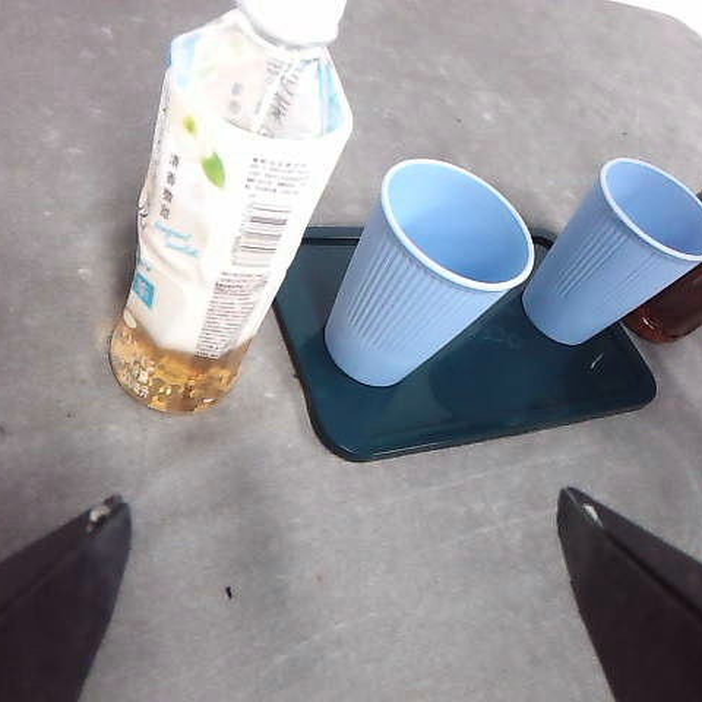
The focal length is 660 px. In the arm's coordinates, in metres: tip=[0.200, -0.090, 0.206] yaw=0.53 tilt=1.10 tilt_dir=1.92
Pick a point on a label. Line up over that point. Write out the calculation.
Label: pixel (228, 196)
Spot straight below the gripper: below the picture
Error right in the picture: about -0.030 m
Error up in the picture: about 0.124 m
Picture right, in the arm's axes = (cos(yaw), sin(yaw)) = (cos(0.53), sin(0.53)) = (0.863, 0.506)
Picture up, in the arm's axes = (-sin(yaw), cos(yaw)) = (-0.506, 0.863)
Move = error right * picture right + error up * picture up = -0.030 * (0.863, 0.506) + 0.124 * (-0.506, 0.863) = (-0.089, 0.092) m
Goal = tip + move = (0.200, -0.090) + (-0.089, 0.092) = (0.111, 0.002) m
Length of the move = sqrt((-0.089)^2 + 0.092^2) = 0.128 m
Lined up before moving (within 0.02 m)? 0.128 >= 0.02, so no
